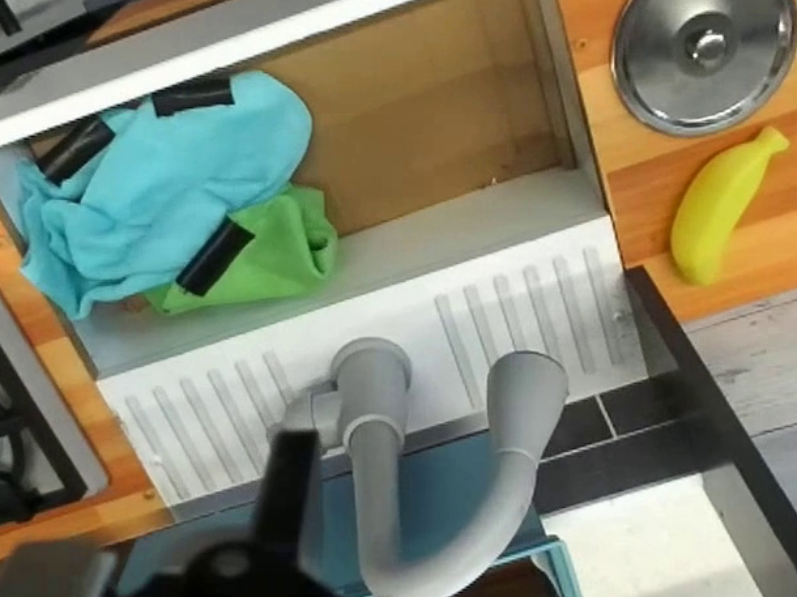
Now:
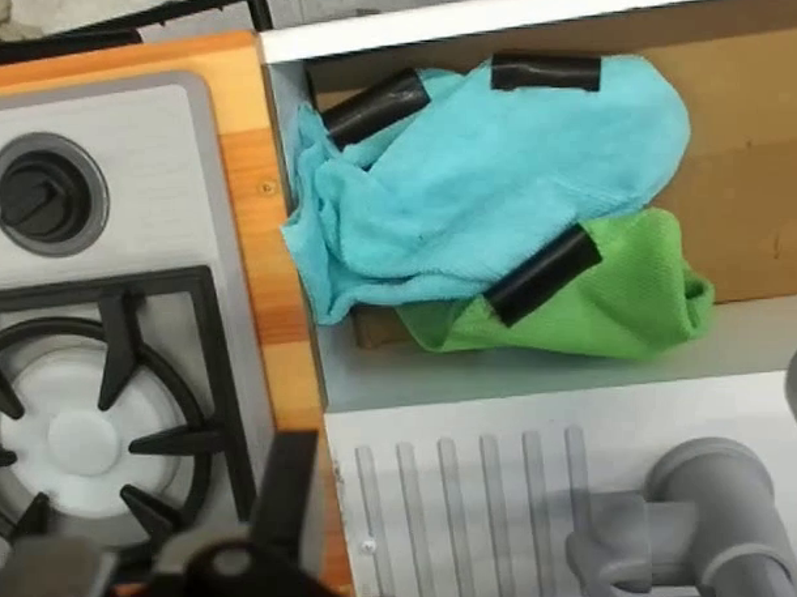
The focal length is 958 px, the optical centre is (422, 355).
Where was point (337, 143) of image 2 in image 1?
[55, 181]
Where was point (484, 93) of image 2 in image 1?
[152, 120]
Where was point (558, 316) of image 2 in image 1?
[237, 278]
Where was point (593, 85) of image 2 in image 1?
[229, 100]
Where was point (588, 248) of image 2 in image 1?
[239, 233]
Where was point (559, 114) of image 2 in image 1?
[210, 125]
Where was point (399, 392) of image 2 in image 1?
[147, 352]
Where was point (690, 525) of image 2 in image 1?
[339, 406]
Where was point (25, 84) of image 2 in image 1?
out of view
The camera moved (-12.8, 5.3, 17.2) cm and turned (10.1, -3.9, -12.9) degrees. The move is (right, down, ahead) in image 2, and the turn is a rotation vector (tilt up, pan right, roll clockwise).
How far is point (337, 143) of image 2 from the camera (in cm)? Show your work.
In image 1: (55, 181)
Lens distortion: small
Corrected for the turn = (55, 181) rotated by (-10.1, 3.9, 12.9) degrees = (162, 286)
Shift in x = 162 - 337 = -175 px
Pixels from centre = 162 - 422 = -260 px
Depth = (focal length * move right - pixels from centre * move ahead) / shift = (958 * (-12.8) - (-260) * 17.2) / (-175) = (-12262.4 - (-4472)) / (-175) = -7790.4 / (-175) = 44.5 cm
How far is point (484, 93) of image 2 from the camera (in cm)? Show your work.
In image 1: (152, 120)
Lens distortion: small
Corrected for the turn = (152, 120) rotated by (-10.1, 3.9, 12.9) degrees = (266, 250)
Shift in x = 266 - 484 = -218 px
Pixels from centre = 266 - 422 = -156 px
Depth = (focal length * move right - pixels from centre * move ahead) / shift = (958 * (-12.8) - (-156) * 17.2) / (-218) = (-12262.4 - (-2683.2)) / (-218) = -9579.2 / (-218) = 43.9 cm
